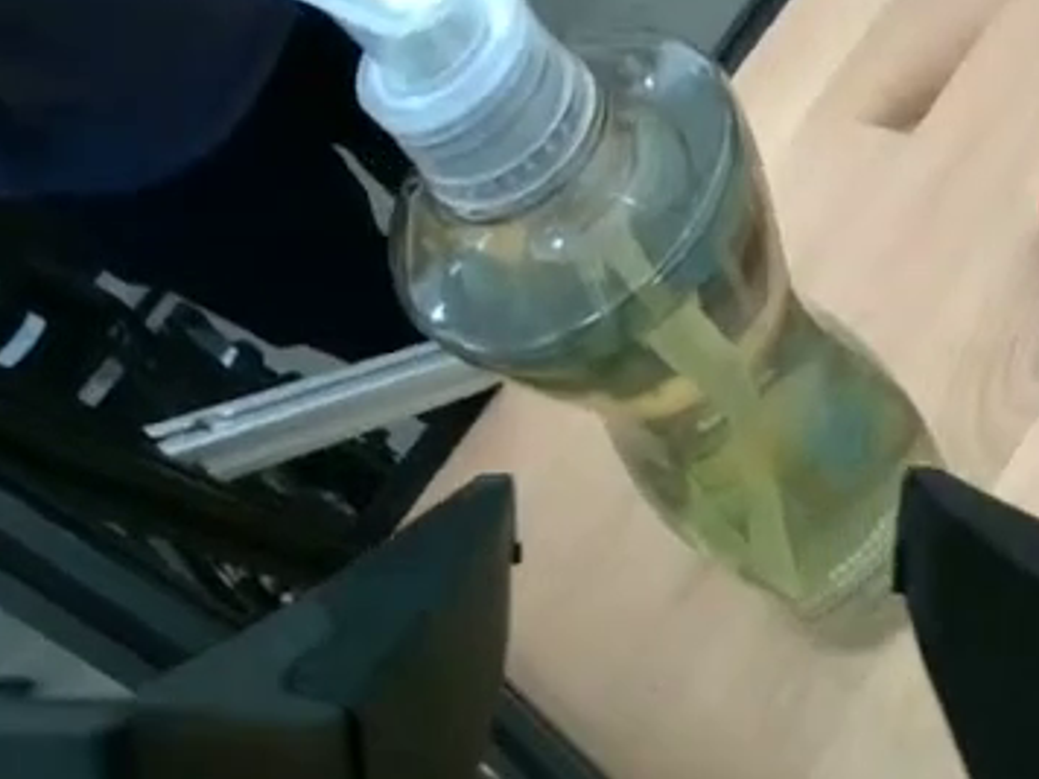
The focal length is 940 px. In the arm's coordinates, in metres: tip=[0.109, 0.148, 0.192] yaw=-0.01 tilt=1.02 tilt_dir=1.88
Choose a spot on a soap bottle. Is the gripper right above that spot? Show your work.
Soap bottle: at (661, 316)
Spot straight below the gripper: (979, 767)
Gap right in the image ≈ -0.009 m
Gap up in the image ≈ 0.037 m
Image right, in the arm's axes = (cos(yaw), sin(yaw)) = (cos(-0.01), sin(-0.01)) = (1.000, -0.010)
Image up, in the arm's axes = (-sin(yaw), cos(yaw)) = (0.010, 1.000)
Move = gap right × image right + gap up × image up = -0.009 × (1.000, -0.010) + 0.037 × (0.010, 1.000) = (-0.009, 0.037) m
Target = tip + move = (0.109, 0.148) + (-0.009, 0.037) = (0.100, 0.185) m
Length of the move = √((-0.009)² + 0.037²) = 0.038 m
Lined up (within 0.02 m)? 0.038 ≥ 0.02, so no
